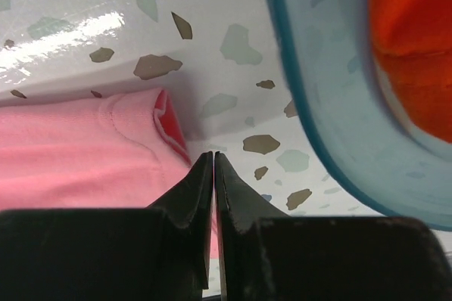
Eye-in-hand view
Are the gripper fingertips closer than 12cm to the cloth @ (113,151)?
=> Yes.
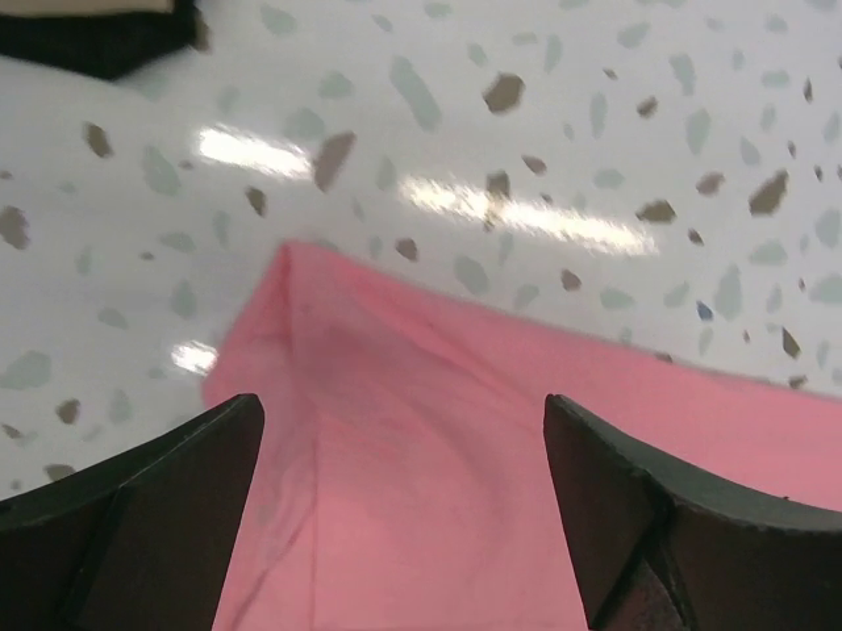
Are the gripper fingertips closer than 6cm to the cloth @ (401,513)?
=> No.
